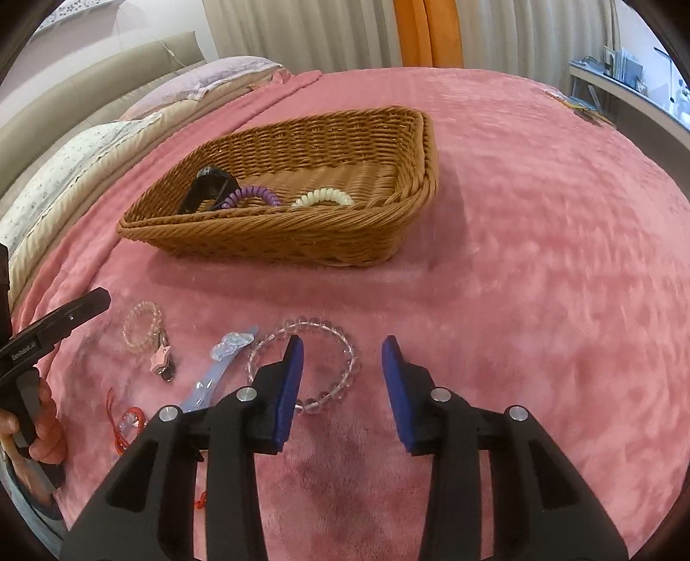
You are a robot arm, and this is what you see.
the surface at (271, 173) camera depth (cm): 28.5
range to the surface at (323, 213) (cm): 12.1
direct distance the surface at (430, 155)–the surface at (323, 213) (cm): 7.7
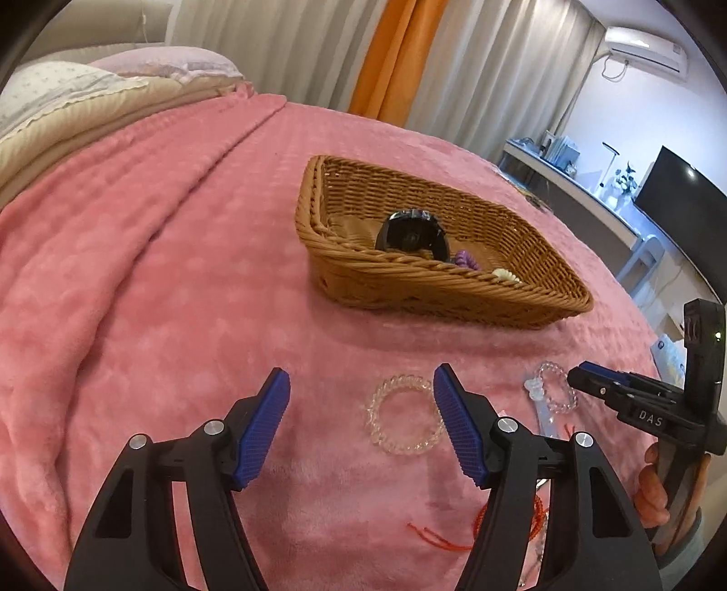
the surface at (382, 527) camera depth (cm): 9.9
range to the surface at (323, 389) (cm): 14.6
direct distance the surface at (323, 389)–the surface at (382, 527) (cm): 8.0
